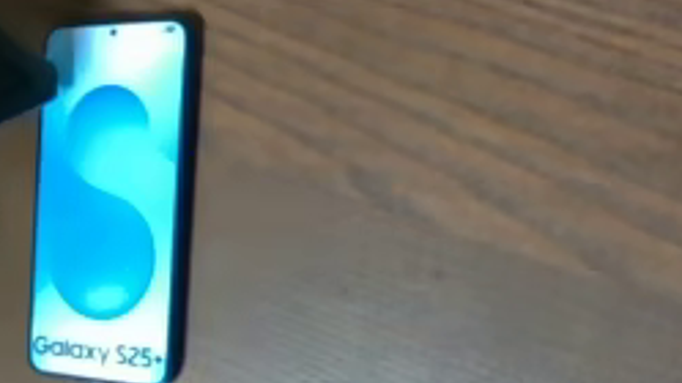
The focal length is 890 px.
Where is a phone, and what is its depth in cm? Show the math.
Location: (124, 110)
Edge pixels: (104, 382), (124, 21)
Size in pixels = √((124 - 104)² + (382 - 21)²) = 362 px
True size ≈ 15.5 cm
Depth = focal length · true size / size in pixels = 890 · 15.5 / 362 = 38.1 cm
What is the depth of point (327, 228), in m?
0.357
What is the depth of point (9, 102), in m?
0.361
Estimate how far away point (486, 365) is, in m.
0.335
